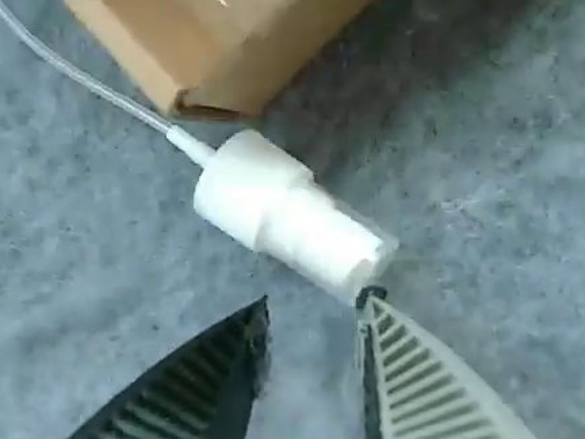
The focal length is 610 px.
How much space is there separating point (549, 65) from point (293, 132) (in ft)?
0.19

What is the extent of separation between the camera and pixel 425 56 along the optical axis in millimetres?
135

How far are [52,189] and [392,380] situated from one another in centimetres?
10.8

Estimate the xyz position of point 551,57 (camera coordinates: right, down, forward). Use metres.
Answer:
(0.054, -0.034, 0.129)

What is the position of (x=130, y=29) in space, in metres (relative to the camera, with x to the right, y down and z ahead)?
(-0.028, -0.033, 0.107)

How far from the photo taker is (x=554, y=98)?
13.1 cm

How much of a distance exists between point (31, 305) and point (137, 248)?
3.8 cm

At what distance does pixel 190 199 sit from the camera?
15.5 cm

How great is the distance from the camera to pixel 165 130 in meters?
0.15

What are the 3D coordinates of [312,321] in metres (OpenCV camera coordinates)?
(0.005, 0.025, 0.152)

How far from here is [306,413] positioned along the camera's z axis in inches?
6.12

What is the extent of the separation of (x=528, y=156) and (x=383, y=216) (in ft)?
0.11

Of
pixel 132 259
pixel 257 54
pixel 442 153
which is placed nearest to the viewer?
pixel 257 54

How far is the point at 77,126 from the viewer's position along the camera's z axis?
0.524 feet

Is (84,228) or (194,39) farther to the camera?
(84,228)

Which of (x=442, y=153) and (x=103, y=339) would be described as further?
(x=103, y=339)

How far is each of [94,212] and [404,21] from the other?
0.301ft

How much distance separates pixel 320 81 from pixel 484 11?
38 millimetres

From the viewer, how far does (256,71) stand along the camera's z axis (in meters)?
0.12

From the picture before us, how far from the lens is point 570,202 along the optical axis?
0.13 meters

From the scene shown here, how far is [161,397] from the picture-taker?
10.1 cm

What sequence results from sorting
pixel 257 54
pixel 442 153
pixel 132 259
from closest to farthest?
1. pixel 257 54
2. pixel 442 153
3. pixel 132 259
